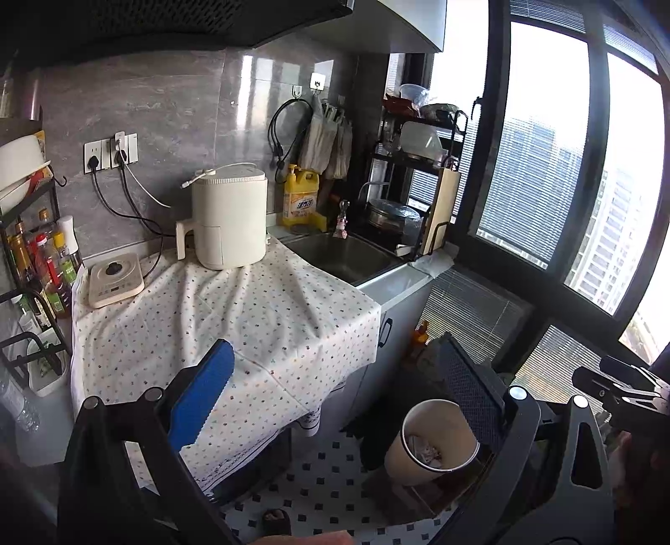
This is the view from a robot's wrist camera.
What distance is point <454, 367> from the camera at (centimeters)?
9.4
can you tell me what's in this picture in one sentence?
a kitchen corner with a spotted cloth over the counter, a white appliance, a sink, a dish rack and a trash bin by big windows, with black gripper arms in the foreground.
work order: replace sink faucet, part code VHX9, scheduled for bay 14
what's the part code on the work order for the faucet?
the part code is VHX9.
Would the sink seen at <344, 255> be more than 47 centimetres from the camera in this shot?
Yep
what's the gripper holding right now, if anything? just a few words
nothing, it's empty
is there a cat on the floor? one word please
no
